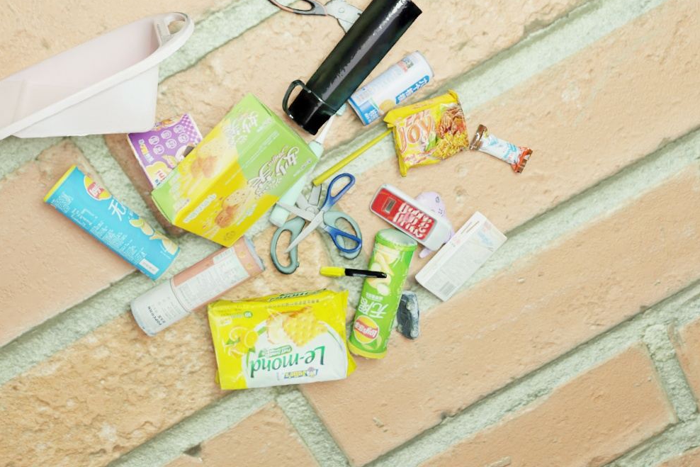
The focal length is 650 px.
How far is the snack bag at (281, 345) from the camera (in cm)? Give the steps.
Opposite edges: (213, 346), (345, 332)
Actual span across the line of sight ≈ 22.3 cm
Span in pixels = √((345 − 213)² + (346 − 332)²) = 133 px
Depth = focal length × actual span / span in pixels = 650 × 22.3 / 133 = 109.0 cm
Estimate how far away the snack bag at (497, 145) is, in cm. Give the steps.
Opposite edges: (474, 135), (526, 162)
Actual span across the line of sight ≈ 9.7 cm
Span in pixels = √((526 − 474)² + (162 − 135)²) = 59 px
Depth = focal length × actual span / span in pixels = 650 × 9.7 / 59 = 106.9 cm
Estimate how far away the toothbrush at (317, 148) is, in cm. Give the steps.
Opposite edges: (343, 104), (277, 226)
Actual span across the line of sight ≈ 22.0 cm
Span in pixels = √((343 − 277)² + (226 − 104)²) = 139 px
Depth = focal length × actual span / span in pixels = 650 × 22.0 / 139 = 102.9 cm
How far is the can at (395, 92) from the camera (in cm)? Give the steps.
Opposite edges: (355, 113), (428, 62)
Actual span across the line of sight ≈ 13.7 cm
Span in pixels = √((428 − 355)² + (113 − 62)²) = 89 px
Depth = focal length × actual span / span in pixels = 650 × 13.7 / 89 = 100.1 cm
